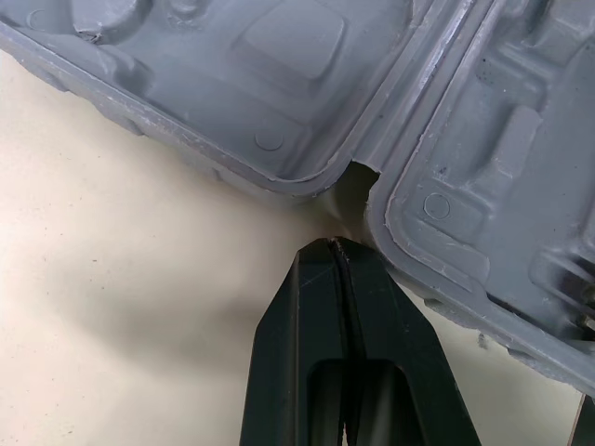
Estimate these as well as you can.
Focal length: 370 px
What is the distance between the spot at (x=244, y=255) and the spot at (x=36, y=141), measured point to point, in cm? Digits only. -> 6
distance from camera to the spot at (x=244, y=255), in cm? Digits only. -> 10
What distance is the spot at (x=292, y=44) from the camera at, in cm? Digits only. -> 11
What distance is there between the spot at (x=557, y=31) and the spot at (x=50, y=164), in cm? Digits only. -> 16
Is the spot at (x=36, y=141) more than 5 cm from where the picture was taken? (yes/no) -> Yes
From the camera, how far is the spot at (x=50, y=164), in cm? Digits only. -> 10
